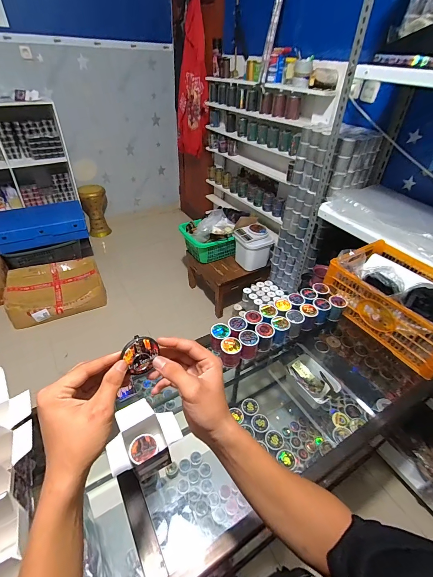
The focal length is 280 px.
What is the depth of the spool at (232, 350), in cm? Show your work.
Opposite edges: (230, 337), (230, 368)
Physical size ≈ 8.4 cm
Size in the image = 368 - 337 = 31 px
Distance from the camera = focal length · physical size / size in the image = 280 · 8.4 / 31 = 75.9 cm
